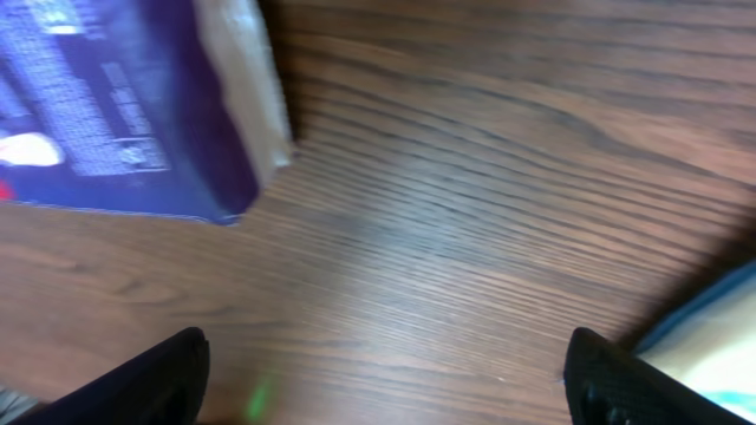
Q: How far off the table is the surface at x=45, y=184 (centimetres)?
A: 5.7 cm.
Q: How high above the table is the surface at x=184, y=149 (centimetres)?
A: 5.3 cm.
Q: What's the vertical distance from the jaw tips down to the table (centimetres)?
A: 7.5 cm.
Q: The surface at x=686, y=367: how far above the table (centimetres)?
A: 1.6 cm.
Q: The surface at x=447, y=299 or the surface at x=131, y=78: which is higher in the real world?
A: The surface at x=131, y=78.
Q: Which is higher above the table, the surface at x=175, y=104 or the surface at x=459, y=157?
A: The surface at x=175, y=104.
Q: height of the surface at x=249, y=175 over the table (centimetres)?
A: 4.3 cm.
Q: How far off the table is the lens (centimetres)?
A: 12.9 cm.
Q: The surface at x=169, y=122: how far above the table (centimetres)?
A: 5.4 cm.
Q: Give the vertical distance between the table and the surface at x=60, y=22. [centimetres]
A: 5.7 cm.
